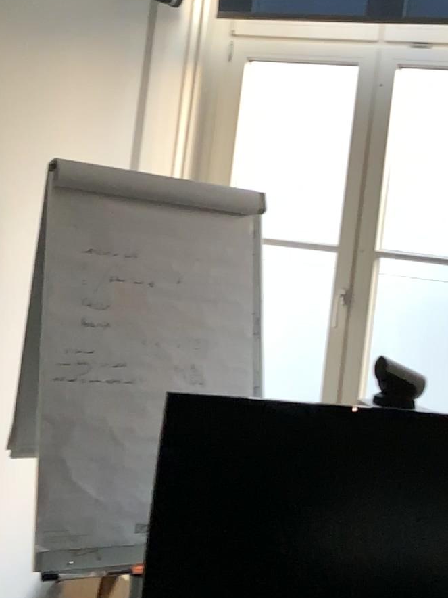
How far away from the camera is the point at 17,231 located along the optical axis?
3.18 m

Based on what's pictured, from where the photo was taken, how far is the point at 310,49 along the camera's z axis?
13.6 ft

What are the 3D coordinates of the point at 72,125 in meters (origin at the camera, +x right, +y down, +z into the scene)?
(-0.48, -0.55, 3.39)

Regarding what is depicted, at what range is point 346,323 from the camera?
4.21 m

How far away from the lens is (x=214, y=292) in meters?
3.19

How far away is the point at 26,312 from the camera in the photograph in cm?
306

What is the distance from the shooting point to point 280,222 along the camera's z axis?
4.38 meters

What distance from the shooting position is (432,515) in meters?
2.82

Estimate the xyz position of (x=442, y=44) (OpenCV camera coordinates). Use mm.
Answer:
(818, -949, 3939)

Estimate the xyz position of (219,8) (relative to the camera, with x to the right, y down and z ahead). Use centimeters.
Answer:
(-2, -115, 420)

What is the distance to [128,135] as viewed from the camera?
3.73 metres

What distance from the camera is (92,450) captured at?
116 inches
